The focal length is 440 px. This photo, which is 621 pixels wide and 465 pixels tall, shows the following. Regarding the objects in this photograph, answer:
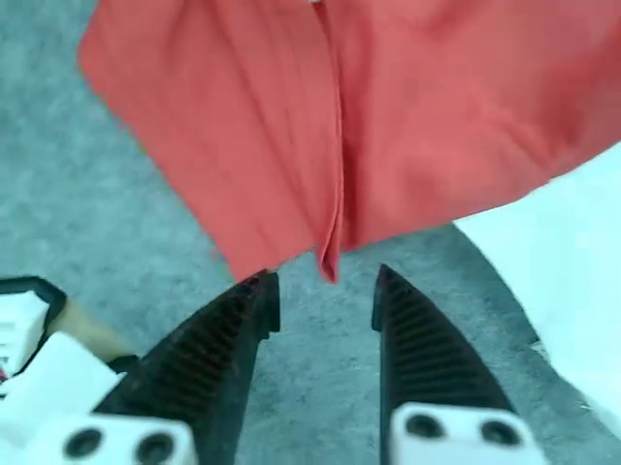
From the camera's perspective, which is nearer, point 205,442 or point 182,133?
point 205,442

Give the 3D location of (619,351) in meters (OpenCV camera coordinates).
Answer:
(0.125, 0.049, 0.175)

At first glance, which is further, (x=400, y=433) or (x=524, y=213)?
(x=524, y=213)

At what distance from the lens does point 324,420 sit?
0.728 feet

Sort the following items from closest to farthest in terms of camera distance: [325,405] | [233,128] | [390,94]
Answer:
[390,94]
[233,128]
[325,405]

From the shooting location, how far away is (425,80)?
135mm

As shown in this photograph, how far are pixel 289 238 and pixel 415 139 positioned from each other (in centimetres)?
6.5

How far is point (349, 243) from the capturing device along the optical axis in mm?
164

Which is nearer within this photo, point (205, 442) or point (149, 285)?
point (205, 442)

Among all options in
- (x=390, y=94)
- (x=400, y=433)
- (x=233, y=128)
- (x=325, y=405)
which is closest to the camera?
(x=400, y=433)

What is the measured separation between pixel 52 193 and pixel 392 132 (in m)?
0.13

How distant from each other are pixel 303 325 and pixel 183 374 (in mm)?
109

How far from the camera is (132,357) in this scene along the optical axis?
198 millimetres

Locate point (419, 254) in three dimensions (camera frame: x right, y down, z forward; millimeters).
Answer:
(48, 11, 185)

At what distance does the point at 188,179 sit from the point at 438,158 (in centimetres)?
9.0

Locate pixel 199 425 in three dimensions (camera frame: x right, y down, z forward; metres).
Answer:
(-0.019, 0.036, 0.080)

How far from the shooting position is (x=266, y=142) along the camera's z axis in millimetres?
162

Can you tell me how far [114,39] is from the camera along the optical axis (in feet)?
0.48

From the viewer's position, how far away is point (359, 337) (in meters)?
0.20

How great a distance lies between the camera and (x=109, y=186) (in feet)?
0.55

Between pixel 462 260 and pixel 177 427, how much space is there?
14.4 centimetres

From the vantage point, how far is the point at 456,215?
5.66 inches

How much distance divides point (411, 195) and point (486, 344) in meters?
0.10
